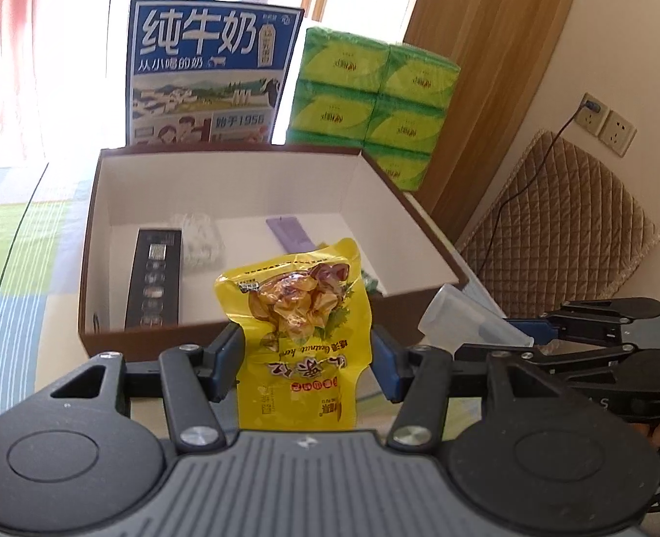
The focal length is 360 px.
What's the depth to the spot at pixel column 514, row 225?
87.6cm.
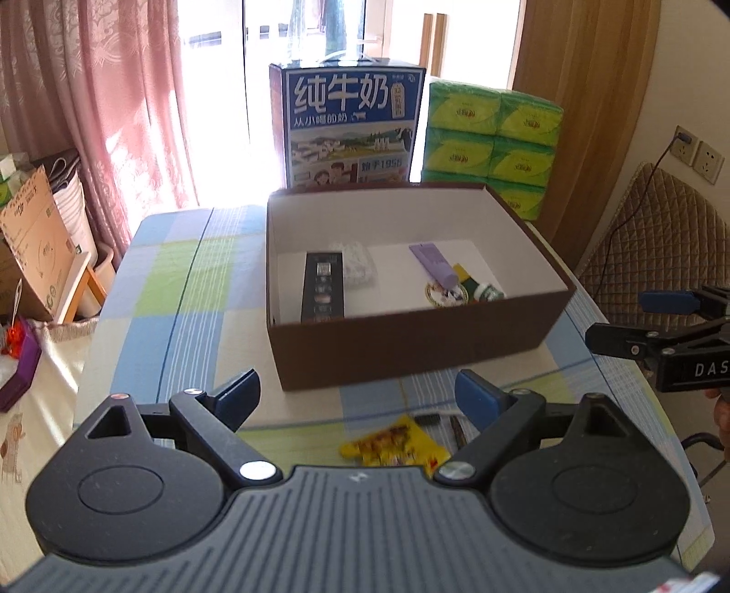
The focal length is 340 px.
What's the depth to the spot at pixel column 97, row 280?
111.6cm.
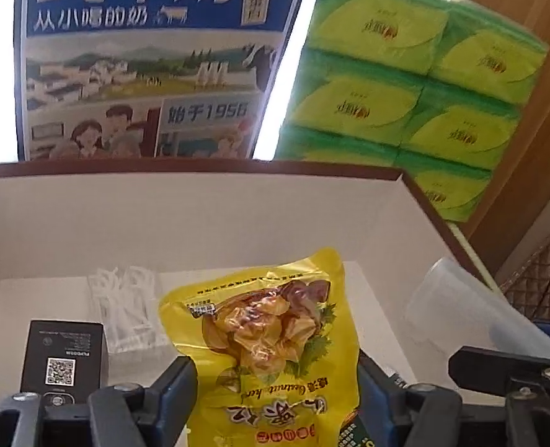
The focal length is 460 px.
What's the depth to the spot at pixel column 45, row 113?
30.2cm.
